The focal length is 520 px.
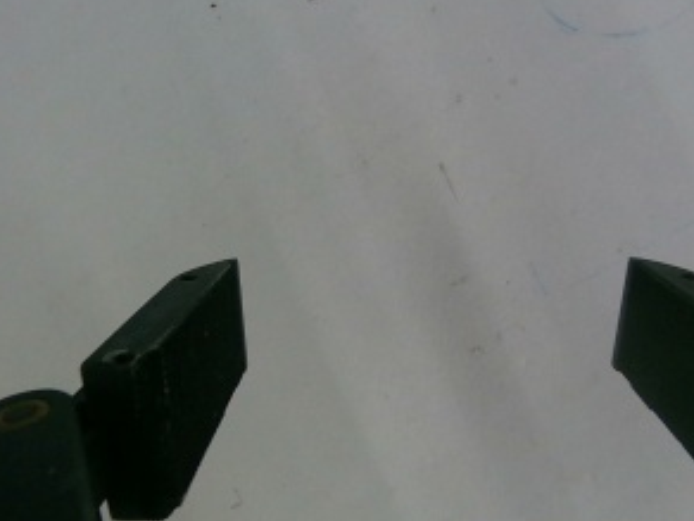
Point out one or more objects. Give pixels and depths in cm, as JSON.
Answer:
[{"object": "white tabletop", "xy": [414, 120], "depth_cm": 20.1}]

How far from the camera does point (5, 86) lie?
0.748 ft

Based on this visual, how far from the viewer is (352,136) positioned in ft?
0.674

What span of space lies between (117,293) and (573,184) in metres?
0.190

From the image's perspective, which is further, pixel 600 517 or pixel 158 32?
pixel 158 32

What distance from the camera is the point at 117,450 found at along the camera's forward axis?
0.230 feet

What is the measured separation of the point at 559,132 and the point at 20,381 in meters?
0.247

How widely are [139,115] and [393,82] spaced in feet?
0.347

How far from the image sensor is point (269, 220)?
0.694 feet

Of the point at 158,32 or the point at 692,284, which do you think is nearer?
the point at 692,284

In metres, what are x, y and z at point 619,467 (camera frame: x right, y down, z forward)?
(0.106, 0.080, 0.192)

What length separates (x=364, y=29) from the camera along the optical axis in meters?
0.203

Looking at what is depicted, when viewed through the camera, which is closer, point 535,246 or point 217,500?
point 535,246

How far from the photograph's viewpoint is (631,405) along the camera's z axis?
0.627 feet

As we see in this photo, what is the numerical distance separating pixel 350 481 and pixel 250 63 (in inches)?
6.85

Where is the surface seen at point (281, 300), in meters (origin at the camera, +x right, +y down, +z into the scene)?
(-0.026, 0.016, 0.212)

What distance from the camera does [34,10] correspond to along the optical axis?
225 mm

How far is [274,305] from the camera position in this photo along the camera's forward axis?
8.36 inches
